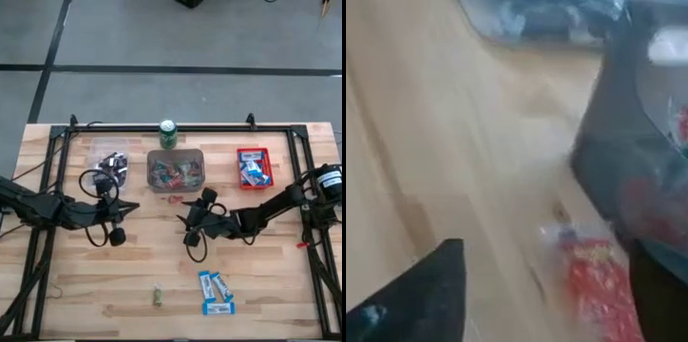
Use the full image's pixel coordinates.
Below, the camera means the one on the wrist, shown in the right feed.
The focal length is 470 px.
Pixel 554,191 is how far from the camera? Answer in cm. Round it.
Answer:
Approx. 22 centimetres.
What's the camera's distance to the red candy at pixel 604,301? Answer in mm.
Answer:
Approx. 186 millimetres.
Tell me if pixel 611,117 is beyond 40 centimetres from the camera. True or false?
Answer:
False.
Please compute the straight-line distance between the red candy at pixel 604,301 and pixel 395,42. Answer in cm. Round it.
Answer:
Approx. 19 centimetres.
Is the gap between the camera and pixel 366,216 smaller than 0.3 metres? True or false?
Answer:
True.
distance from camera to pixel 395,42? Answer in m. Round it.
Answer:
Approx. 0.27 metres.
